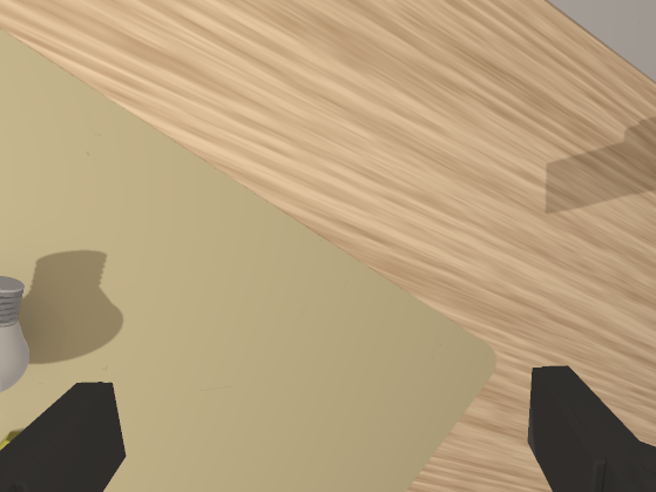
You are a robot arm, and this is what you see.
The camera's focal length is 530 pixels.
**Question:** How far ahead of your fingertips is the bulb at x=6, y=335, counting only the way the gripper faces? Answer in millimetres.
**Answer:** 64 millimetres.

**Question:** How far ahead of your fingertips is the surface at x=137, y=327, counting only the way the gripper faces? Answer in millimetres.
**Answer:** 95 millimetres.

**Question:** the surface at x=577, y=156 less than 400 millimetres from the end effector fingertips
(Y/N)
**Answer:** Y.

